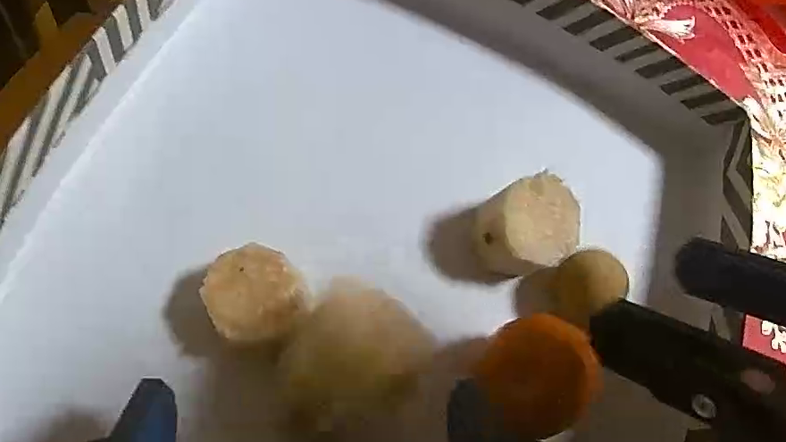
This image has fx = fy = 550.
If a line-scan sensor read this frame column by column starting from the left edge, which would it capture first, the small orange seen at (539, 372) or the pale yellow fruit seen at (255, 296)?
the pale yellow fruit
Does a tool sliding straight from the pale yellow fruit seen at (255, 296) to the small orange seen at (539, 372) move toward the image's right edge?
yes
